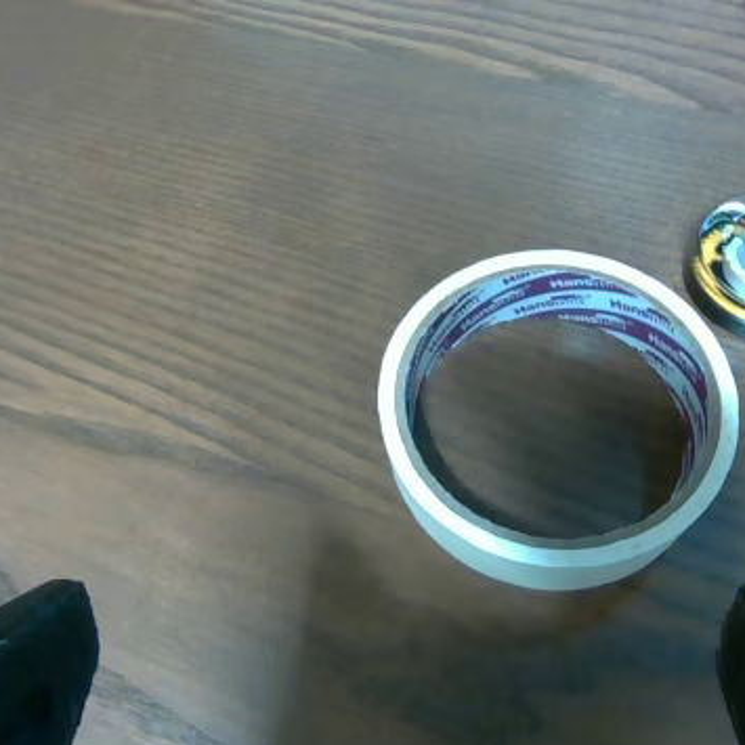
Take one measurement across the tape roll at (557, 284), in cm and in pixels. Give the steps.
Physical size ~ 8.9 cm
Opposite edges: (431, 291), (676, 536)
Size in the image = sqrt((676 - 431)**2 + (536 - 291)**2) = 346 px
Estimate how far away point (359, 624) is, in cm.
17.4
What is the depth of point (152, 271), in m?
0.236
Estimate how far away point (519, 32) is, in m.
0.280
